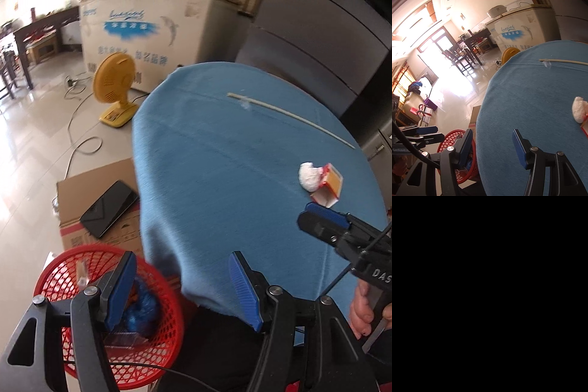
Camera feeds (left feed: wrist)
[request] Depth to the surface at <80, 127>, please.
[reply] 98.1 cm
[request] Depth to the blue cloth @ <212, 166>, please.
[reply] 27.6 cm
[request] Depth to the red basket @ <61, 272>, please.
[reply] 21.6 cm
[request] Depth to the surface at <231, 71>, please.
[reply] 47.7 cm
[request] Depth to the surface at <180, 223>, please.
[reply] 22.5 cm
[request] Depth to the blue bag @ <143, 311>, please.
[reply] 25.4 cm
